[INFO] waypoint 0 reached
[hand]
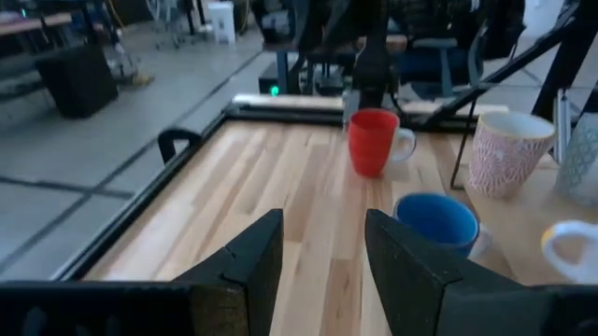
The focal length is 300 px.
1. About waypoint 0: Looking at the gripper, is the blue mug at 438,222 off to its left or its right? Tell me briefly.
Easy: right.
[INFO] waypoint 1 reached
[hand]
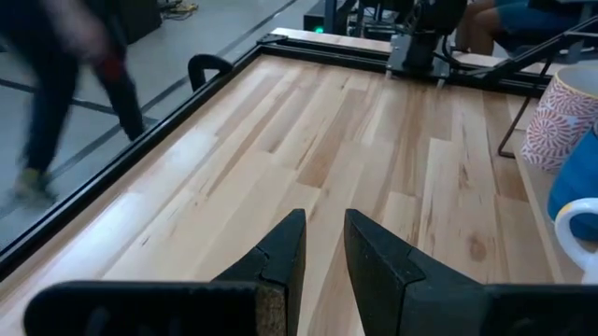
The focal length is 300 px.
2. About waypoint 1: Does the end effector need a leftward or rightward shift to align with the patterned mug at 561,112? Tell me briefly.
Right, as far as I can tell.
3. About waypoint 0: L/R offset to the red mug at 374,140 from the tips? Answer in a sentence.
It's 0.11 m to the right.
